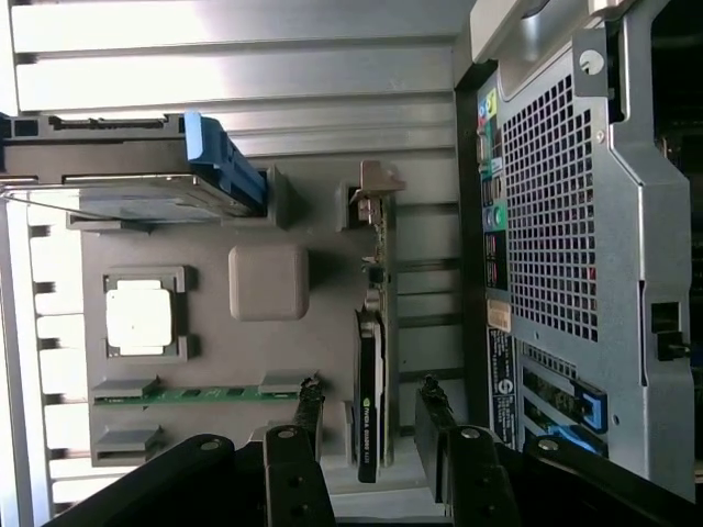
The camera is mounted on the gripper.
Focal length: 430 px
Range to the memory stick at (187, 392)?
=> Somewhere near 28.9 centimeters.
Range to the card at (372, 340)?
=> Somewhere near 22.9 centimeters.
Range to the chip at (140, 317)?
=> Somewhere near 28.4 centimeters.
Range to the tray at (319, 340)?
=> Somewhere near 30.5 centimeters.
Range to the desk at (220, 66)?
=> Somewhere near 30.2 centimeters.
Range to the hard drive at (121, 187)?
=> Somewhere near 15.8 centimeters.
